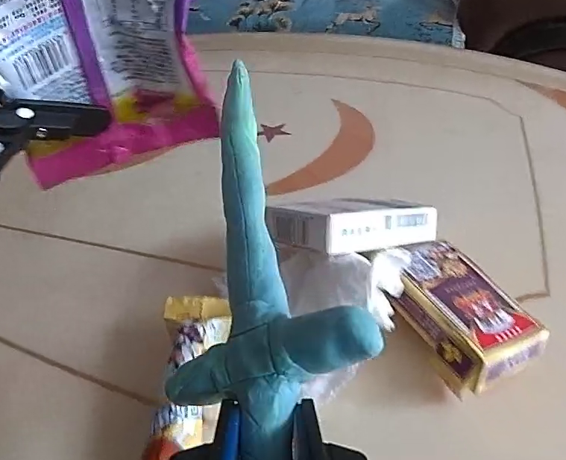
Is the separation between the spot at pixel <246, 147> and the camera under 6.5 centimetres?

No.

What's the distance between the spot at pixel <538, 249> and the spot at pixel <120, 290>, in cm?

Approx. 28.8 centimetres.

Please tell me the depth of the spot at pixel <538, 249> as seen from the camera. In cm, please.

Approx. 28.9 centimetres.

